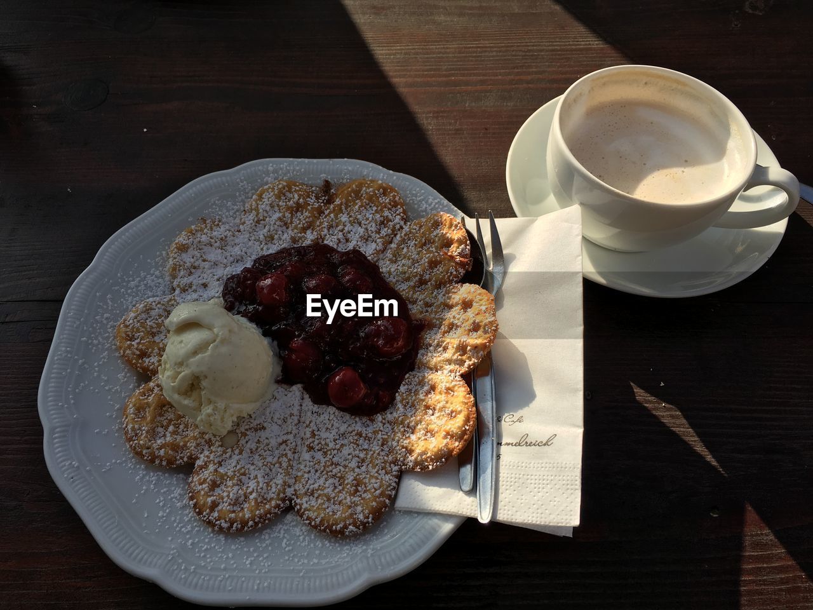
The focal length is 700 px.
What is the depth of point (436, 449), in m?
0.34
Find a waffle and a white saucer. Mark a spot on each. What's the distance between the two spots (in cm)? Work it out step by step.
Waffle: pixel (292, 423), depth ≈ 36.6 cm
White saucer: pixel (655, 266), depth ≈ 40.1 cm
Gap in the image plane ≈ 22.0 cm
Depth gap = 40.1 − 36.6 = 3.5 cm
Straight-line distance = √(gap in the image plane² + depth gap²) = √(22.0² + 3.5²) = 22.3 cm
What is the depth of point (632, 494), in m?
0.37
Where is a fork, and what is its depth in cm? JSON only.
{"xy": [485, 394], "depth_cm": 35.7}
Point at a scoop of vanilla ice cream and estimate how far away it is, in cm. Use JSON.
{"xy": [215, 365], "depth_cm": 34.3}
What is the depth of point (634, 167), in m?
0.40
